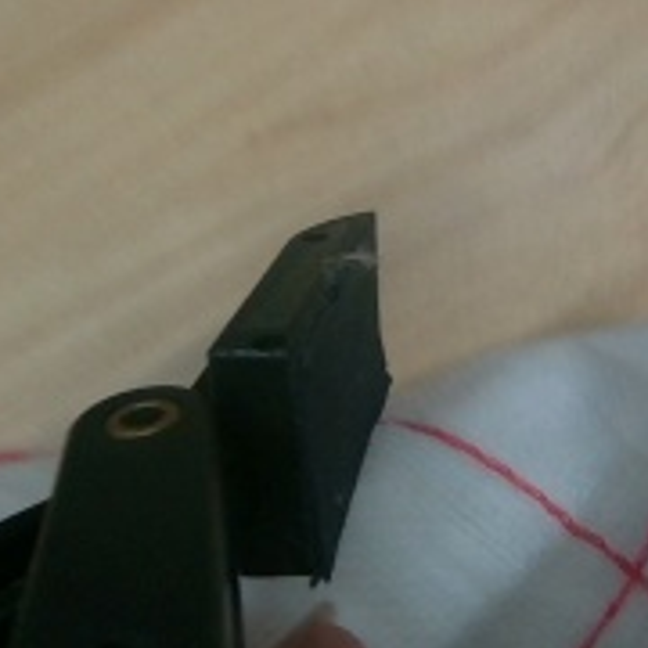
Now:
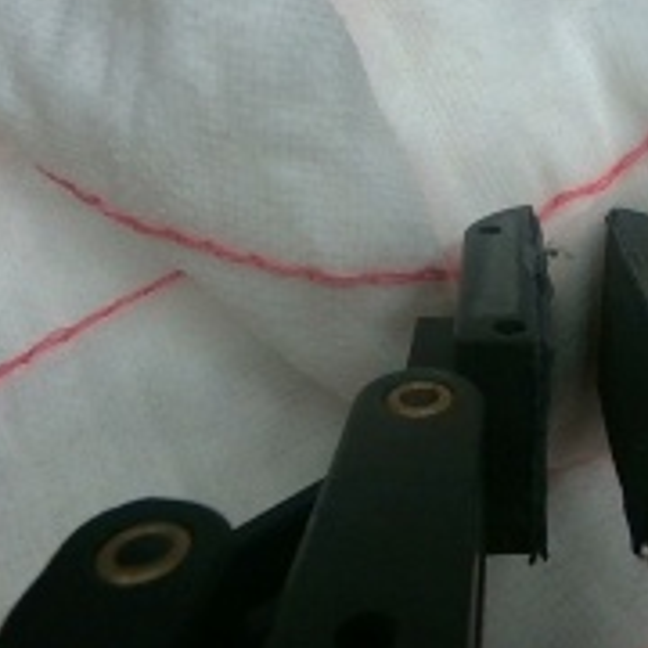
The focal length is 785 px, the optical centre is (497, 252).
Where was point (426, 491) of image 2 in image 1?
on the gripper
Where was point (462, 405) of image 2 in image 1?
on the gripper
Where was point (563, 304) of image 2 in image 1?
moved
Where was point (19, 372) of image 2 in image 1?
out of view
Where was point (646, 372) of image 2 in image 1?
on the gripper
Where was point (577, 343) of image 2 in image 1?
moved
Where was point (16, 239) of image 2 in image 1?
out of view
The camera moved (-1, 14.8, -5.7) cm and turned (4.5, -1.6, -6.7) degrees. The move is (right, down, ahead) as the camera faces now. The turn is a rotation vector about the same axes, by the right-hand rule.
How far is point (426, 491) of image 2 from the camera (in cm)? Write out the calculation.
Same point in image 1: it moves with the camera, so can't triangulate
Depth by eye: about 5.9 cm
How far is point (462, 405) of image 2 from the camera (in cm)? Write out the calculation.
Same point in image 1: it moves with the camera, so can't triangulate
Depth by eye: about 6.8 cm
